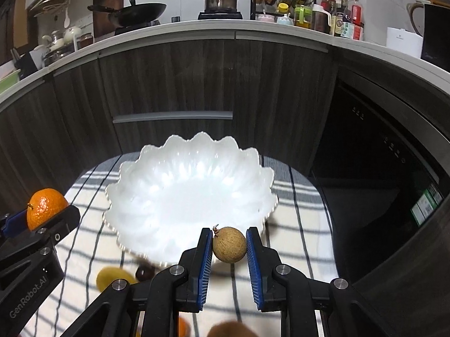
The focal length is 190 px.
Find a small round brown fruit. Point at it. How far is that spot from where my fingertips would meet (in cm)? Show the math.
Where the fingertips would meet: at (230, 236), depth ≈ 12.9 cm
Small round brown fruit: at (229, 244), depth ≈ 10.5 cm
Forward = object depth - fingertip depth = 10.5 - 12.9 = -2.4 cm
Right of the fingertips ≈ -0.1 cm
Down from the fingertips ≈ -0.2 cm
Total distance = √(forward² + right² + down²) = √((-2.4)² + (-0.1)² + (-0.2)²) = 2.4 cm
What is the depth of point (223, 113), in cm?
77.7
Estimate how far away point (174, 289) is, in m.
0.07
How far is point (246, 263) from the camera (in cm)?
27.3
